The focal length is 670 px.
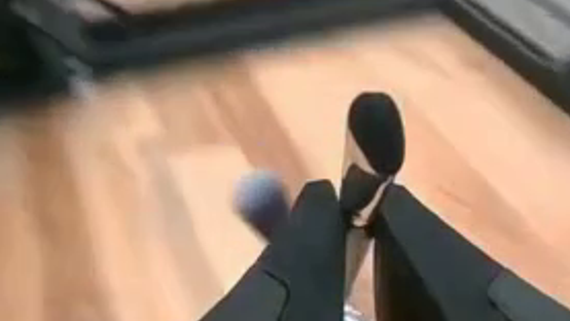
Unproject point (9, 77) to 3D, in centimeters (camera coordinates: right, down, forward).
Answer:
(-18.8, -5.8, 45.5)

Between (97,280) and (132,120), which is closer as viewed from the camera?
(97,280)

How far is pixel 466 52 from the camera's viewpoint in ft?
1.699

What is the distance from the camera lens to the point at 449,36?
53.7 centimetres

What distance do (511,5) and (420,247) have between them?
2.495 meters

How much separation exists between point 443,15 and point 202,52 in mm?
210

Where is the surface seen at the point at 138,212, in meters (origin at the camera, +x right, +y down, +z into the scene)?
(-0.082, 0.029, 0.384)

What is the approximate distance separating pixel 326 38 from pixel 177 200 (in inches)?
8.26

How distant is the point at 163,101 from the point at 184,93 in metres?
0.017

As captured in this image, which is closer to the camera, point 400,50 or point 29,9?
point 29,9

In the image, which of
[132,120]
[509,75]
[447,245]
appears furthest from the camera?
[509,75]

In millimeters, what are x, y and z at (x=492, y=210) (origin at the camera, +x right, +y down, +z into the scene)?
(119, 28, 386)

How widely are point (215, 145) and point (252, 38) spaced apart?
12.4 cm

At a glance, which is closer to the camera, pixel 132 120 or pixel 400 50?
pixel 132 120

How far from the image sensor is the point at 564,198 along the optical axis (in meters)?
0.393

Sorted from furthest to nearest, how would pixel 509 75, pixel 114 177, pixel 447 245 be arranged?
pixel 509 75, pixel 114 177, pixel 447 245

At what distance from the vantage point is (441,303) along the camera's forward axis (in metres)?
0.068

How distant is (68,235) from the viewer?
37.1 centimetres

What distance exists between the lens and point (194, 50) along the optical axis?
0.503 m

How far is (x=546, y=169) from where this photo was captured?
412 mm

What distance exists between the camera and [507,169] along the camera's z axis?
0.412 meters

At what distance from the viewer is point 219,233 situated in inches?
14.69

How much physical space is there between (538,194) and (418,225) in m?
0.335
